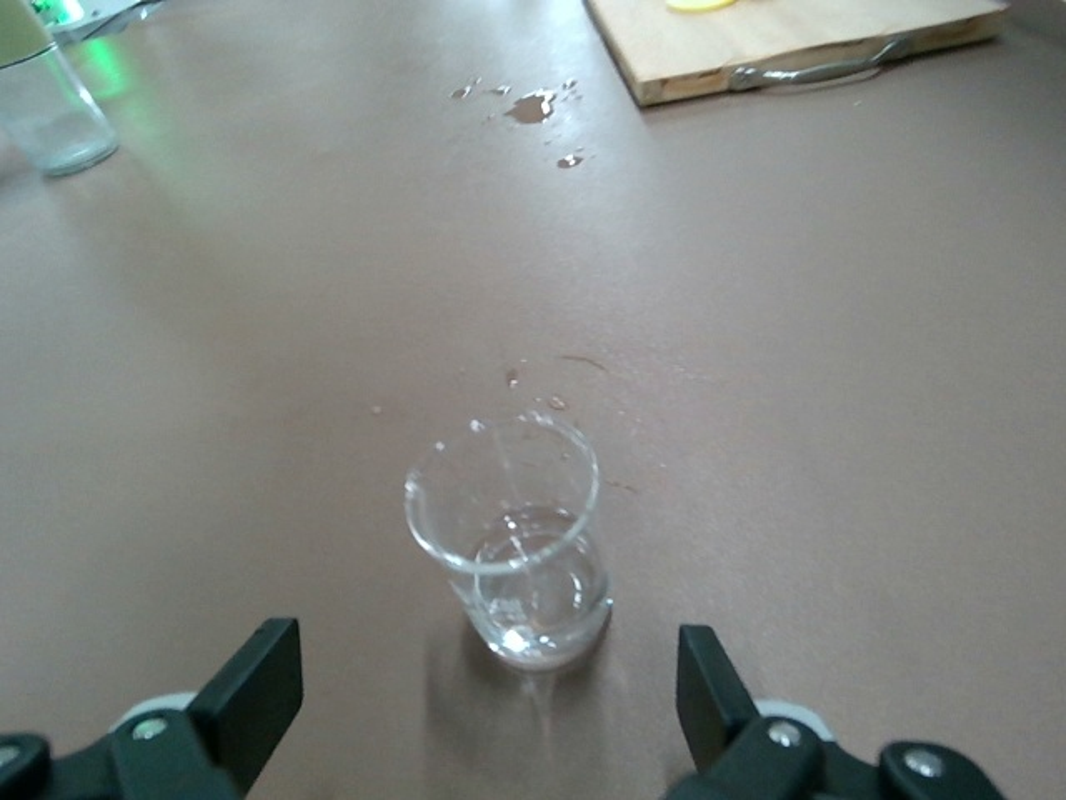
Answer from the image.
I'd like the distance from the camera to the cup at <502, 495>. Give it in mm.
about 228mm

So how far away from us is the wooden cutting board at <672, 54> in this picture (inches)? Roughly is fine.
about 18in

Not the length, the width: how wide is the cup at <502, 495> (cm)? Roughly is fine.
about 6cm

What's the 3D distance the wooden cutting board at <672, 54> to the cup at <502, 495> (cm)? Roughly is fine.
about 37cm

